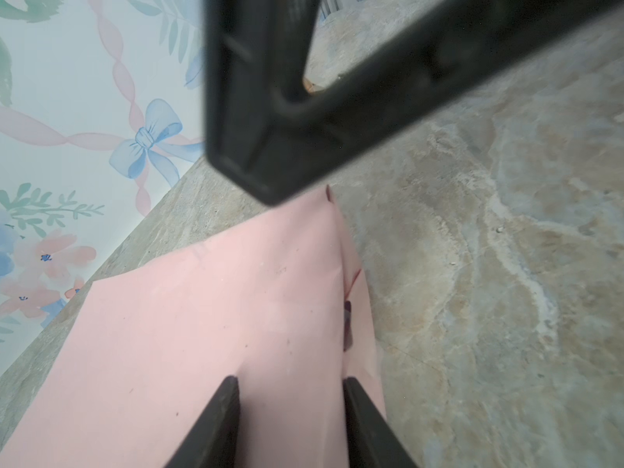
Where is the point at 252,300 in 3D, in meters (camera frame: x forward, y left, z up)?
(0.118, 0.027, -0.029)

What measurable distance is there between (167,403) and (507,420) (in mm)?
149

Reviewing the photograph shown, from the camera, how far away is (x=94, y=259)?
1.428ft

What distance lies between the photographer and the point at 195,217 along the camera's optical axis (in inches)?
14.16

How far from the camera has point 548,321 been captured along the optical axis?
0.135 m

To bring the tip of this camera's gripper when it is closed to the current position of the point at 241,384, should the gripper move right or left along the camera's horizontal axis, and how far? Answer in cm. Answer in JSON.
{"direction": "left", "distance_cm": 1.9}

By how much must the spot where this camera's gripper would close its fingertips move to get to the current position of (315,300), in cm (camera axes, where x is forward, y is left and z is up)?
(0.9, -0.9, 2.8)

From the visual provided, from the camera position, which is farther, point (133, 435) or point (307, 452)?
point (133, 435)

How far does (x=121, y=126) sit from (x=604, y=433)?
590 mm

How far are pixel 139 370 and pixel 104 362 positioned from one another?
3.4cm

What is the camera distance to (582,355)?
0.123 m

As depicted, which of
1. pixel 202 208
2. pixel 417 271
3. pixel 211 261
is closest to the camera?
pixel 211 261

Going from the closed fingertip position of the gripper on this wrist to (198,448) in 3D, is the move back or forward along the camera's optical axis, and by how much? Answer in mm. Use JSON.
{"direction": "back", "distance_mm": 32}

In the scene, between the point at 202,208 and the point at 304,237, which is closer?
the point at 304,237

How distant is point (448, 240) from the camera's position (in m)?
0.180

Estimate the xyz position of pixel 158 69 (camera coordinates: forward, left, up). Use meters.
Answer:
(0.444, 0.270, 0.268)

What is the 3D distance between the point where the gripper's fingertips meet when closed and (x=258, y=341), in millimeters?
21

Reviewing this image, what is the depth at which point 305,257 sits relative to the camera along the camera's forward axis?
116mm

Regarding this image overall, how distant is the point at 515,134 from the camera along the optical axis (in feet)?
0.671

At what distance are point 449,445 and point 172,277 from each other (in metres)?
0.164

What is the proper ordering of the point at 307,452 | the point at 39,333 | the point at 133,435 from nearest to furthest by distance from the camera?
the point at 307,452, the point at 133,435, the point at 39,333

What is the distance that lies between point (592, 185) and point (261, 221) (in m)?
0.189

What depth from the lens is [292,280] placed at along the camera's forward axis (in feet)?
0.370

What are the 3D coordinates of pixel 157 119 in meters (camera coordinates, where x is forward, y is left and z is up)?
(0.459, 0.281, 0.192)

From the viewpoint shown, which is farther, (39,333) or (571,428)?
(39,333)

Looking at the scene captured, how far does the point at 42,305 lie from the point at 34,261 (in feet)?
0.237

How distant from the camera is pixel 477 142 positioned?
21.5cm
